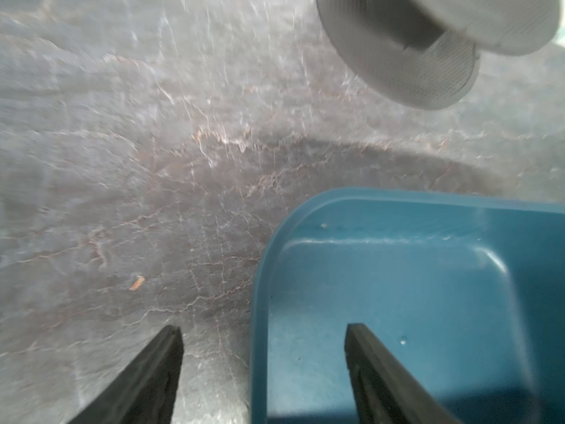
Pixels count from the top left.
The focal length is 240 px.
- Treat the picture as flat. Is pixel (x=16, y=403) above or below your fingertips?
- Pixel (x=16, y=403) appears below the fingertips in the picture.
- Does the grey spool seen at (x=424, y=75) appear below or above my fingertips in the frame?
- The grey spool seen at (x=424, y=75) appears above the fingertips in the frame.
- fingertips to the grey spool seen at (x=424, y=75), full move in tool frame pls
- 163 mm right, 89 mm up and 200 mm forward from the fingertips.
